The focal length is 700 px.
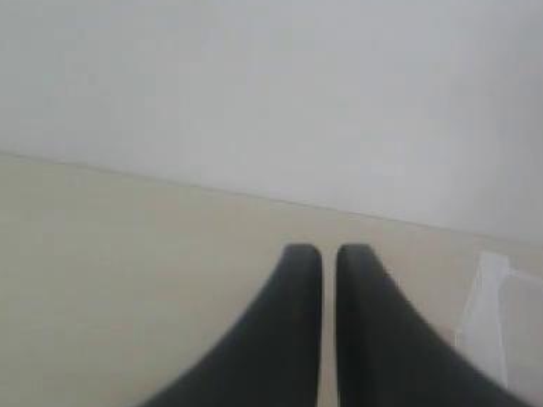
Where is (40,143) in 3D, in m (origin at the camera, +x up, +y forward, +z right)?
(0.056, 0.666, -0.212)

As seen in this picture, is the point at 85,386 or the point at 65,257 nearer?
the point at 85,386

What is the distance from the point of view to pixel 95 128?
646mm

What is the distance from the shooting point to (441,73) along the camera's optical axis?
0.547m

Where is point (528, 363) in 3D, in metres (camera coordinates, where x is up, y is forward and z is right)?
(-0.106, 0.463, 0.170)

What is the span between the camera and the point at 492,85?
0.543m

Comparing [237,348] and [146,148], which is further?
[146,148]

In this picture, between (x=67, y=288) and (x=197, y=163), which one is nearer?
(x=67, y=288)

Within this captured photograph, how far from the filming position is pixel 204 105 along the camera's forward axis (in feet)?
1.998

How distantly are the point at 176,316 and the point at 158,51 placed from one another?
0.228m

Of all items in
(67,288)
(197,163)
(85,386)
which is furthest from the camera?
(197,163)

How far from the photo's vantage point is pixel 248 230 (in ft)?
2.022

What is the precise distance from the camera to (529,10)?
0.508 metres

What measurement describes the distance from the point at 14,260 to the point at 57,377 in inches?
5.31

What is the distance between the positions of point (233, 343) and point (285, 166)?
0.538 metres

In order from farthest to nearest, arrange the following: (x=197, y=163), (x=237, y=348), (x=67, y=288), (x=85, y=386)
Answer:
(x=197, y=163), (x=67, y=288), (x=85, y=386), (x=237, y=348)

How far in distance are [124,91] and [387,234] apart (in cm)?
26.7

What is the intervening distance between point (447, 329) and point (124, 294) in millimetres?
233

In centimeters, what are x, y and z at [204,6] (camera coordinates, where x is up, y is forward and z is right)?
(16.1, 56.4, -5.5)

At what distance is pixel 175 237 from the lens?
595 millimetres

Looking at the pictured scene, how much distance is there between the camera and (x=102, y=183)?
0.667m

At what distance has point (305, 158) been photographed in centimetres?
61.4

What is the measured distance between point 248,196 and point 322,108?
12.2 centimetres
